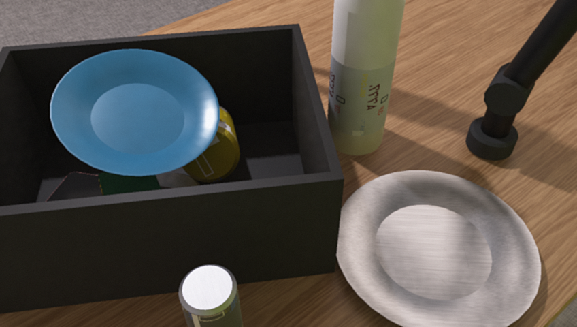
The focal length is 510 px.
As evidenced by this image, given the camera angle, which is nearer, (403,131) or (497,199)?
(497,199)

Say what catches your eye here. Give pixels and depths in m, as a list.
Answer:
- plate [135, 112]: 0.624 m

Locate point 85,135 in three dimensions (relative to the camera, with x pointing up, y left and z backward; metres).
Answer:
(0.032, 0.233, -0.584)

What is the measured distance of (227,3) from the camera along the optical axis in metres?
1.101

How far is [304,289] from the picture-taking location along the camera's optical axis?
611mm

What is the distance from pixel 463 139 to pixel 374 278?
307mm

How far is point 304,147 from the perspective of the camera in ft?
2.314

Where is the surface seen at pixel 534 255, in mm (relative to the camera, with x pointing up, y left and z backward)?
(-113, -301, -623)

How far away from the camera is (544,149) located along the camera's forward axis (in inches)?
30.57

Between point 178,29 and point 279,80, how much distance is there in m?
0.366

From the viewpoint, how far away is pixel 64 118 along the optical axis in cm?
58.1

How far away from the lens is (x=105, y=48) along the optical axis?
0.688 meters

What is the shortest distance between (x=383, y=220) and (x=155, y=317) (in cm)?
31.2

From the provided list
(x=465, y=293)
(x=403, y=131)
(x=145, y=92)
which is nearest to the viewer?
(x=465, y=293)

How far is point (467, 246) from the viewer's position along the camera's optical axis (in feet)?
2.127

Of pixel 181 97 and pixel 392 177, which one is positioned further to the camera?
pixel 392 177

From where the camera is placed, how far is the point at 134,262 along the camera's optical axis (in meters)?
0.557

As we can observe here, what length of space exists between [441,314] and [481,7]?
0.752m
